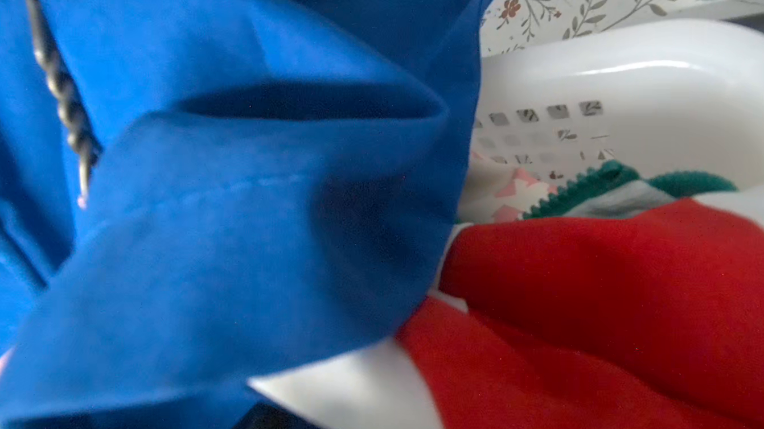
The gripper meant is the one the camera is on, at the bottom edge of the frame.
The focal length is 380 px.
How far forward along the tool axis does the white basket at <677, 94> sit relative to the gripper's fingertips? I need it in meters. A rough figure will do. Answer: 0.05 m
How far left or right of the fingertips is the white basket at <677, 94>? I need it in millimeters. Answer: 69 mm right
